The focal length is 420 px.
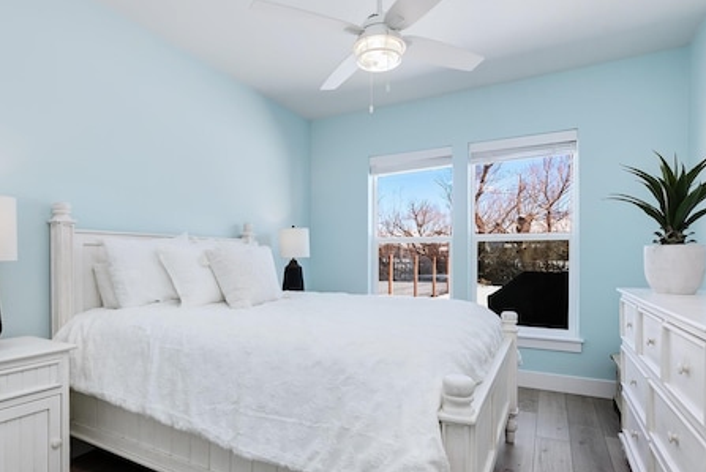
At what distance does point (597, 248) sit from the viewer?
11.7 ft

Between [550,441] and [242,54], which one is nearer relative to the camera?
[550,441]

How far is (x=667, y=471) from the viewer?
154cm

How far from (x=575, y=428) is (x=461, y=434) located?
80.3 inches

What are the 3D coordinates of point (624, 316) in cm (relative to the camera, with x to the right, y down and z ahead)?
(150, 46, 248)

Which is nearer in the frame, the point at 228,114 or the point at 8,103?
the point at 8,103

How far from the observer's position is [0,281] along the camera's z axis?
1939mm

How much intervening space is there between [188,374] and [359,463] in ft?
2.63

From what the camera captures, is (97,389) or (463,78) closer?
(97,389)

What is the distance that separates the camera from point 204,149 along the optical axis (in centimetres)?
328

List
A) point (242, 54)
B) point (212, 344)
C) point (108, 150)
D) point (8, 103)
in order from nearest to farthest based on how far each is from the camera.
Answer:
point (212, 344) < point (8, 103) < point (108, 150) < point (242, 54)

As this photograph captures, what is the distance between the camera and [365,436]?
1.27 metres

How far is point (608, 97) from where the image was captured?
11.7 feet

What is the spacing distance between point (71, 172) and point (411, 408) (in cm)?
227

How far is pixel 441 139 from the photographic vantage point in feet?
13.5

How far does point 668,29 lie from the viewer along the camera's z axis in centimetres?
311

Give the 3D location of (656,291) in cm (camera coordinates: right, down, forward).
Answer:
(142, 27, 213)

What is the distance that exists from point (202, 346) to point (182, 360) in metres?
0.12

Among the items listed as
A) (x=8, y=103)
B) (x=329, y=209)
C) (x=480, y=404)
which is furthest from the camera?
(x=329, y=209)

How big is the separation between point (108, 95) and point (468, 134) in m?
2.96

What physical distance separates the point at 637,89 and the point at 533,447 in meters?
2.78

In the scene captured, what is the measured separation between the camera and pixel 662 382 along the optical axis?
165 cm

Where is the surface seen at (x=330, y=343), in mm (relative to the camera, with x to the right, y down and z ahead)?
(-86, 383, 1468)
